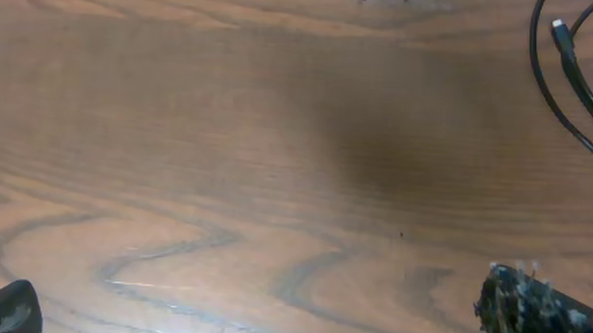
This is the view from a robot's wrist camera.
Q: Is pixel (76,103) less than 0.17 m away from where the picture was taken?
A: No
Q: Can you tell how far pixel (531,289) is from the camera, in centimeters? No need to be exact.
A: 9 cm
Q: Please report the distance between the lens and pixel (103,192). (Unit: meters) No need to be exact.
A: 0.34 m
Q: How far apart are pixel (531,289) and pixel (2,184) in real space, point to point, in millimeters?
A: 383 mm
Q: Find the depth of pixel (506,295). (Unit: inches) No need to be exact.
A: 4 in
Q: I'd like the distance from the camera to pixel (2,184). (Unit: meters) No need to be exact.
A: 0.34 m
